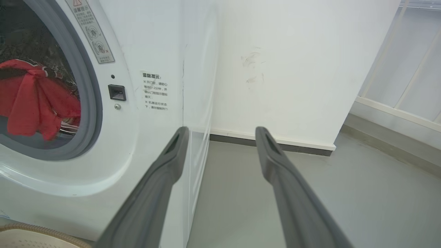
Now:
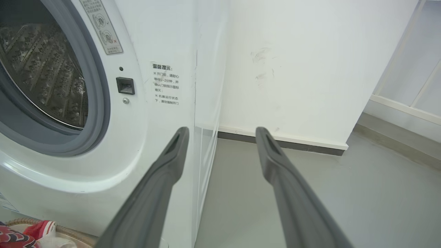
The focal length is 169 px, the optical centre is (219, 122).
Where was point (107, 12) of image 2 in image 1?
[99, 25]
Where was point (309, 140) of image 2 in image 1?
[299, 141]
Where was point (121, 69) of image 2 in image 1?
[113, 76]
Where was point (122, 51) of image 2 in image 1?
[113, 61]
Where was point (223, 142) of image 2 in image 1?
[214, 144]
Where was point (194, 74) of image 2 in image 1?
[182, 82]
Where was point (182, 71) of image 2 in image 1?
[170, 80]
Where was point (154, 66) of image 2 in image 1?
[144, 75]
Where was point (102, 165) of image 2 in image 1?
[95, 168]
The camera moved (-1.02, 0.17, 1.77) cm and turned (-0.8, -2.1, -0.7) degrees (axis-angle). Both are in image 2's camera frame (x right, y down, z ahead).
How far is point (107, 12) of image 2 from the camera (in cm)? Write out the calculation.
Same point in image 1: (99, 25)
Lens distortion: too large to triangulate
Depth by eye ≈ 18.7 cm
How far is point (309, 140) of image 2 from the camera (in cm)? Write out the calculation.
Same point in image 1: (299, 141)
Lens distortion: small
Corrected for the turn = (299, 141) rotated by (0.8, 2.1, 0.7) degrees = (306, 140)
Shift in x = 306 − 309 = -3 px, too small to triangulate
Depth by eye ≈ 89.8 cm
